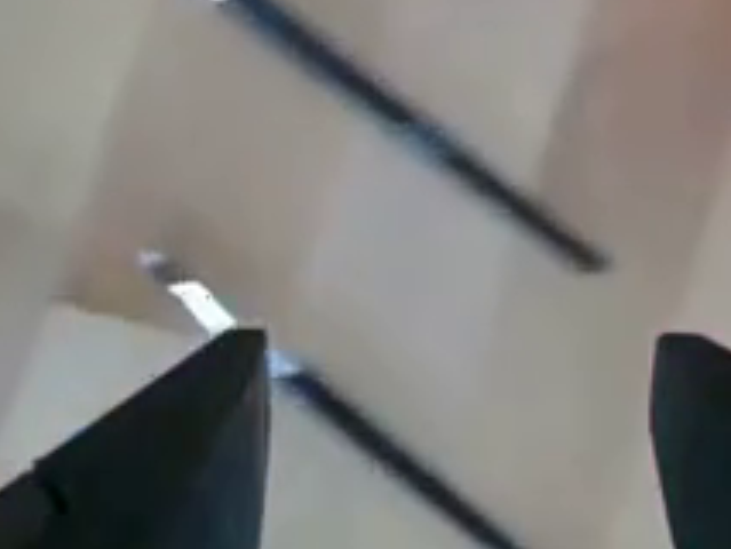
What's the 3D distance the point at (499,413) to the point at (289,375)? [inches] Tell me briefly.
Answer:
The Euclidean distance from the point at (499,413) to the point at (289,375) measures 2 inches.
how about the point at (118,22), is it farther than 4 inches from the camera
Reply YES or NO.
Answer:
YES.
Say how far the point at (104,320) is from the point at (331,434). [inches] Tell me briefly.
Answer:
The distance from the point at (104,320) to the point at (331,434) is 2 inches.
